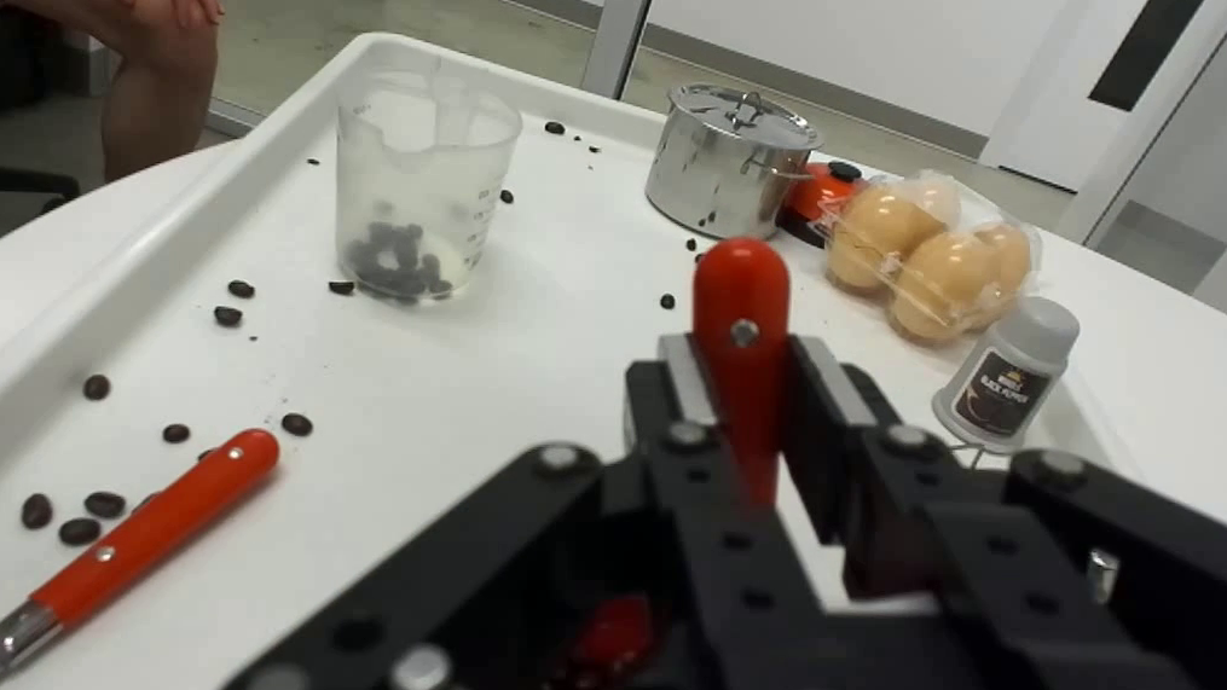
A ruler laid along the grey-capped pepper shaker would read about 3.0 inches.
Of the spoon and the grey-capped pepper shaker, the one in front from the camera's view is the spoon.
